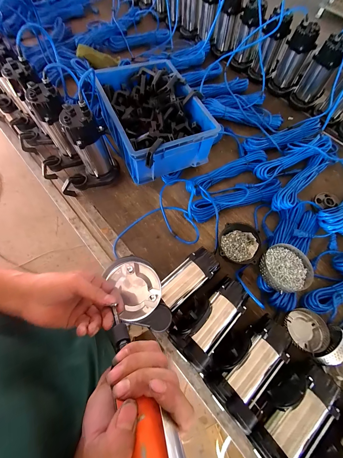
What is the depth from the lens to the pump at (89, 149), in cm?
61.1
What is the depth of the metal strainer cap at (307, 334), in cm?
53.8
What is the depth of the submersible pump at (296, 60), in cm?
82.7
